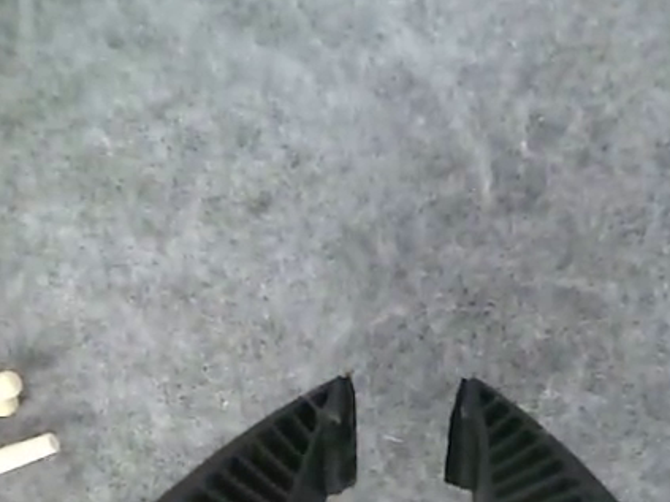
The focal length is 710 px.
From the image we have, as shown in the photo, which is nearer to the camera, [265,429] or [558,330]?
[265,429]

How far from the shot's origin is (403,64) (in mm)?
152

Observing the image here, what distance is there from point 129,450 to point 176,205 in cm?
5.3

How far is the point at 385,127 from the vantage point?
0.499 ft

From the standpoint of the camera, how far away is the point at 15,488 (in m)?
0.156

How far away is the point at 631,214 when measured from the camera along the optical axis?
0.481 ft

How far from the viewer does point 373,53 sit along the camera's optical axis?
0.501 ft

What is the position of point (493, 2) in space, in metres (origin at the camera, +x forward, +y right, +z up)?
(0.151, 0.033, 0.052)

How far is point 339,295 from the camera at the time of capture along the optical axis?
15.2cm

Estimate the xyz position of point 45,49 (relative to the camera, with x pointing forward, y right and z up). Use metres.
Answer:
(0.160, -0.060, 0.042)

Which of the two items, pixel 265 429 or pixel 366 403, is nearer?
pixel 265 429

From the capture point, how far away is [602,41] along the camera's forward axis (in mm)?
148

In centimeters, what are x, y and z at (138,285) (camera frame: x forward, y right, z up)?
(15.7, -4.1, -0.8)

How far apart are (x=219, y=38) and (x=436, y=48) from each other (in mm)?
46

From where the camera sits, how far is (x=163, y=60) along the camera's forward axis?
157 millimetres

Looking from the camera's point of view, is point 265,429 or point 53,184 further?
point 53,184

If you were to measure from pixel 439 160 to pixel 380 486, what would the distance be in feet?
0.231

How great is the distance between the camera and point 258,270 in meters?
0.154

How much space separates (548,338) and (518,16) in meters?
0.068

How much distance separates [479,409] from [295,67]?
0.082 m

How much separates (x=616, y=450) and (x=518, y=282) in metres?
0.042
